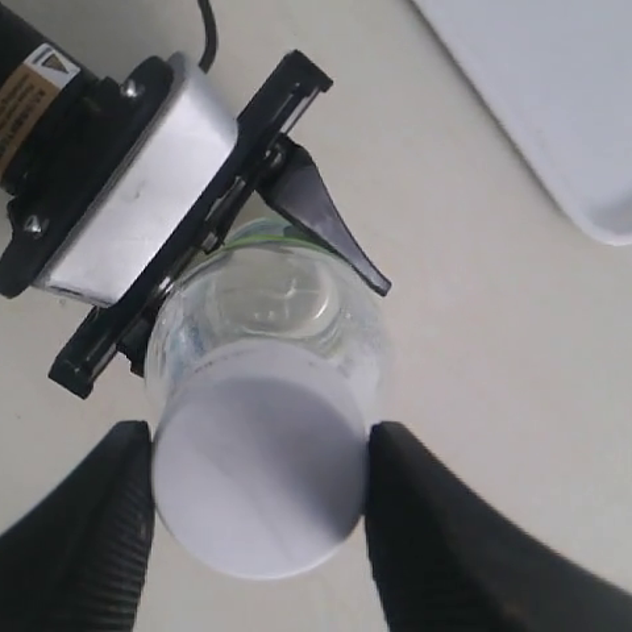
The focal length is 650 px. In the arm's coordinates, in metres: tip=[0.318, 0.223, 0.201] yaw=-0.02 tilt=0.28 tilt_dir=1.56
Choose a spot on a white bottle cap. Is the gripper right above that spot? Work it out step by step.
White bottle cap: at (258, 477)
Where the gripper would land: (249, 318)
Gap right in the image ≈ -0.001 m
Gap up in the image ≈ 0.006 m, ignoring height (the point only appears below the landing spot because of the viewpoint)
Image right, in the arm's axes = (cos(yaw), sin(yaw)) = (cos(-0.02), sin(-0.02)) = (1.000, -0.020)
Image up, in the arm's axes = (-sin(yaw), cos(yaw)) = (0.020, 1.000)
Move = gap right × image right + gap up × image up = -0.001 × (1.000, -0.020) + 0.006 × (0.020, 1.000) = (-0.001, 0.006) m
Goal = tip + move = (0.318, 0.223) + (-0.001, 0.006) = (0.317, 0.229) m
Length of the move = √((-0.001)² + 0.006²) = 0.006 m
Lined up (within 0.02 m)? 0.006 < 0.02, so yes
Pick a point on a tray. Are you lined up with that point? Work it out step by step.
Tray: at (585, 92)
Where the gripper would land: (249, 318)
Gap right in the image ≈ 0.180 m
Gap up in the image ≈ 0.126 m
Image right, in the arm's axes = (cos(yaw), sin(yaw)) = (cos(-0.02), sin(-0.02)) = (1.000, -0.020)
Image up, in the arm's axes = (-sin(yaw), cos(yaw)) = (0.020, 1.000)
Move = gap right × image right + gap up × image up = 0.180 × (1.000, -0.020) + 0.126 × (0.020, 1.000) = (0.183, 0.122) m
Goal = tip + move = (0.318, 0.223) + (0.183, 0.122) = (0.501, 0.345) m
Length of the move = √(0.183² + 0.122²) = 0.220 m
Lined up (within 0.02 m)? 0.220 ≥ 0.02, so no
